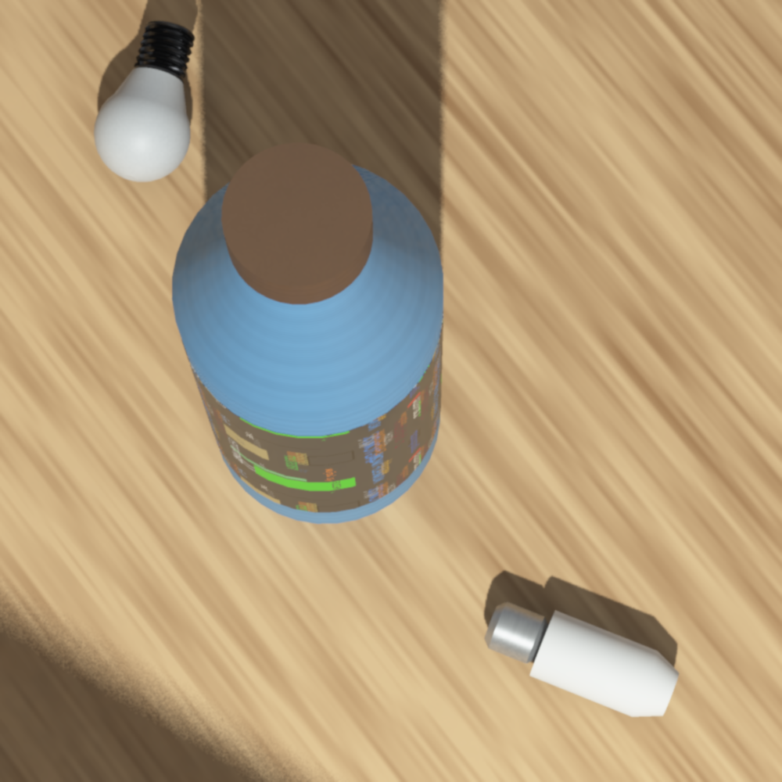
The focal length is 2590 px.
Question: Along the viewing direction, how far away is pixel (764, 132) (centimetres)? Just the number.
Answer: 69.3

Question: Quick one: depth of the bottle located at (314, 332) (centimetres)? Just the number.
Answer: 53.6

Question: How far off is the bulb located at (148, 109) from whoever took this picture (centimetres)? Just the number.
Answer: 67.0

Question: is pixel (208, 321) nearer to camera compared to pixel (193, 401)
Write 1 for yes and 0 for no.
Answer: 1

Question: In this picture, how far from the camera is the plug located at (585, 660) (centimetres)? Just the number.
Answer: 64.1

